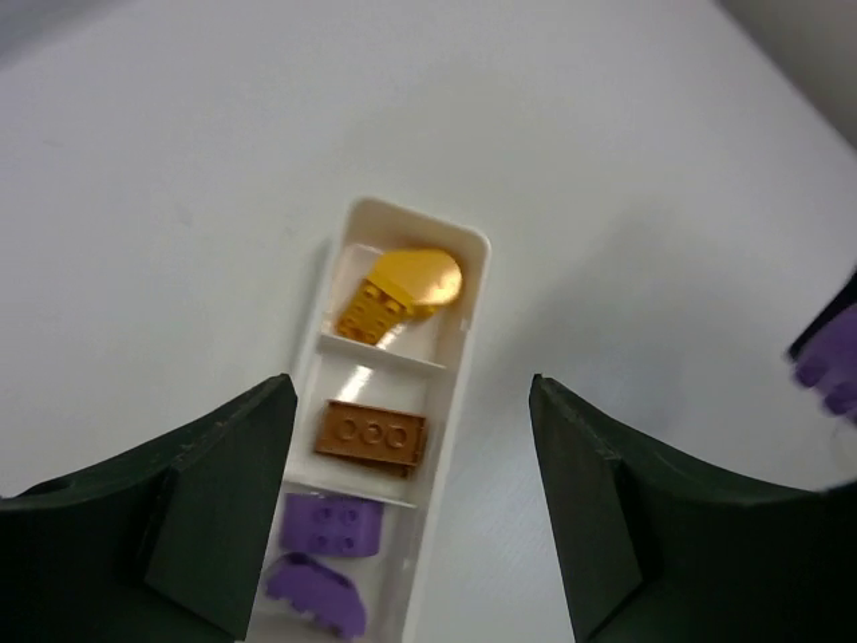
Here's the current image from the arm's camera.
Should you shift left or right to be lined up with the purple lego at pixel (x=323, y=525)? left
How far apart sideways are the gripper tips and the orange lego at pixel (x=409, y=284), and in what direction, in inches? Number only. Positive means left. 0.3
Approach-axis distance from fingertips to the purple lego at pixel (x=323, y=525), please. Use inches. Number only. 1.1
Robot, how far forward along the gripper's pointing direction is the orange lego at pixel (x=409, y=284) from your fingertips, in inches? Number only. 6.4
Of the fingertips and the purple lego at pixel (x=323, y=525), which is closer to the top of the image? the fingertips
